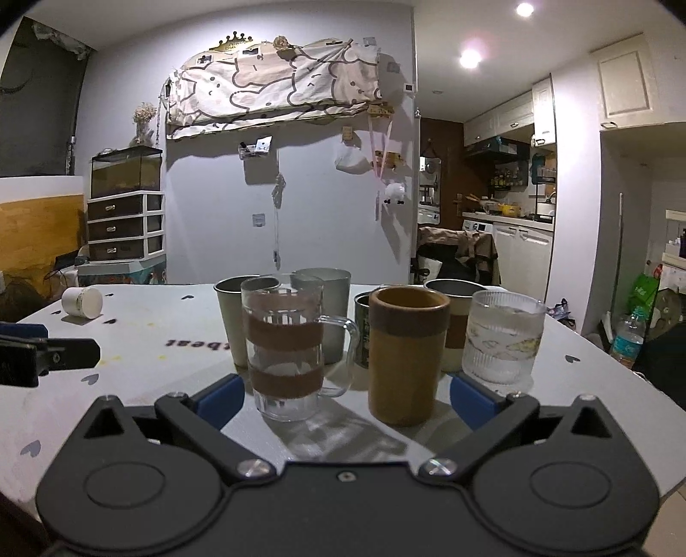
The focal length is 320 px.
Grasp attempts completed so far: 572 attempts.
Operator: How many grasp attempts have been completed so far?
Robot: 572 attempts
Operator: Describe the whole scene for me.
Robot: A black gripper with dark blue pads faces a cluster of cups and glasses on a white table decorated with small hearts. Behind the table is a pale wall with a patterned cloth hung high on it, and a small drawer unit stands to the left. A kitchen with white cabinets can be seen in the background on the right.
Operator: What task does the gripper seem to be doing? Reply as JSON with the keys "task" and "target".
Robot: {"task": "approaching a group of cups, possibly to pick one up", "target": "cups on the table"}
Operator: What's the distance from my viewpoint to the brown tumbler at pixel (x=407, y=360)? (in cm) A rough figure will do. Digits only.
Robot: 26
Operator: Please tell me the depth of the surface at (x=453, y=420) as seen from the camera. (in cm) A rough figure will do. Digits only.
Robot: 29
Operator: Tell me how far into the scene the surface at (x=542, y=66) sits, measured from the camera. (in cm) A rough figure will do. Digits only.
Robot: 134
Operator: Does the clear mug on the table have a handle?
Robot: Yes, the clear mug has a handle on its side.
